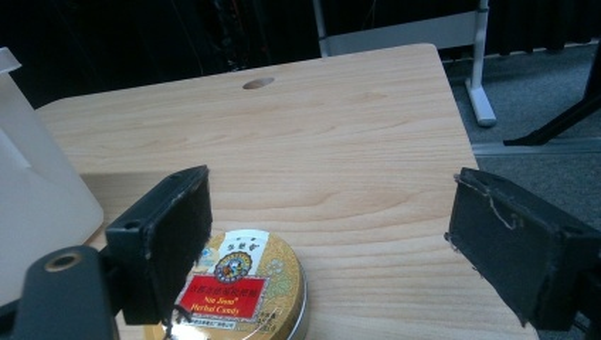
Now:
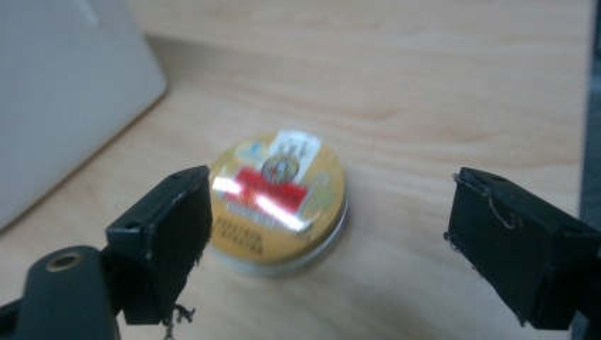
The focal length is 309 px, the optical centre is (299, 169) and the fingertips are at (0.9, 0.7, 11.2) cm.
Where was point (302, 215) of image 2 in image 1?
[263, 306]
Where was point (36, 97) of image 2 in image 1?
out of view
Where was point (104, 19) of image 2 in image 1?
[35, 165]
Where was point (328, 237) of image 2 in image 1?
[294, 324]
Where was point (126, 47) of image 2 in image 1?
[61, 186]
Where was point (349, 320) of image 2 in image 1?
out of view
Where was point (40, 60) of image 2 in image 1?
out of view
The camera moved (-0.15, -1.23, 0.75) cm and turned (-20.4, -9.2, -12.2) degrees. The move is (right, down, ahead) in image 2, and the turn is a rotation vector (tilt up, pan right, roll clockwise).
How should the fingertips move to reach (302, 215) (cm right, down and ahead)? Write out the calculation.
Match in image 1: (263, 306)
Lens distortion: small
With the camera's turn undone = (263, 306) rotated by (20.4, 9.2, 12.2) degrees = (299, 183)
Disparity in y = 183 - 215 = -32 px
Pixels from centre = 183 - 169 = 14 px
Depth = (focal length * move down - pixels from centre * move ahead) / disparity = (309 * (-1.23) - 14 * 0.75) / (-32) = (-380.07 - 10.5) / (-32) = -390.57 / (-32) = 12.2 cm
Right of the camera = (x - centre x) * depth / focal length = (302 - 299) * 12.2 / 309 = 0.1 cm
Down from the camera = (y - centre y) * depth / focal length = (215 - 169) * 12.2 / 309 = 1.8 cm
Offset = (right, down, depth) - fingertips = (0.1, 1.8, 12.2) - (0.9, 0.7, 11.2) = (-0.8, 1.1, 1.0) cm
Would closing now pinch that exact spot? maybe
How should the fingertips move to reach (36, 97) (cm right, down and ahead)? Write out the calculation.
Match in image 1: out of view, so can't triangulate
Estimated depth ~ 16.9 cm
Right of the camera ~ -14.6 cm
Down from the camera ~ -4.0 cm
Offset = (right, down, depth) - fingertips = (-14.6, -4.0, 16.9) - (0.9, 0.7, 11.2) = (-15.5, -4.7, 5.7) cm
Would closing now pinch that exact spot? no
